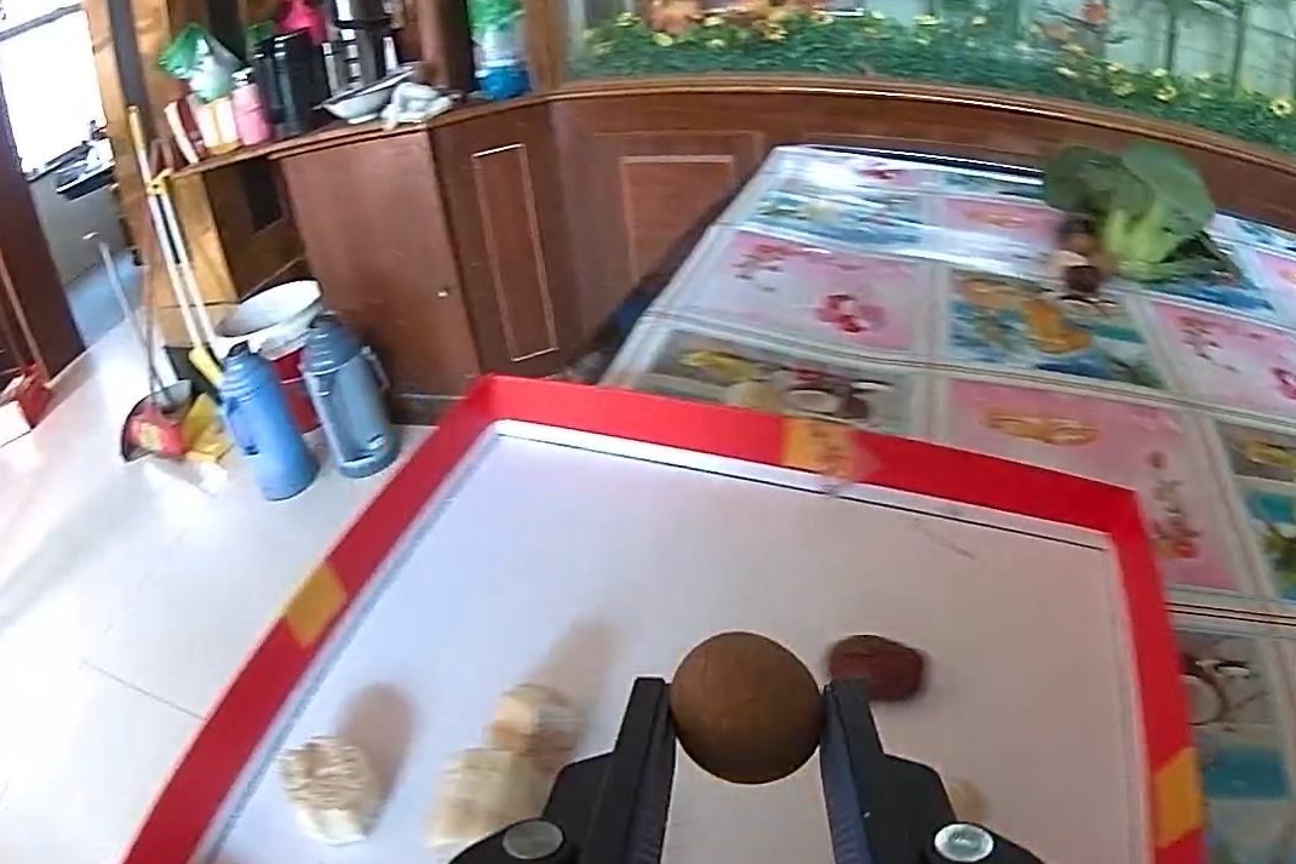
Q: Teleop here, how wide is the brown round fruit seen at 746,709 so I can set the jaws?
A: 2.2 centimeters
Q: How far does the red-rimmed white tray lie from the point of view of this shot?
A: 25.1 centimeters
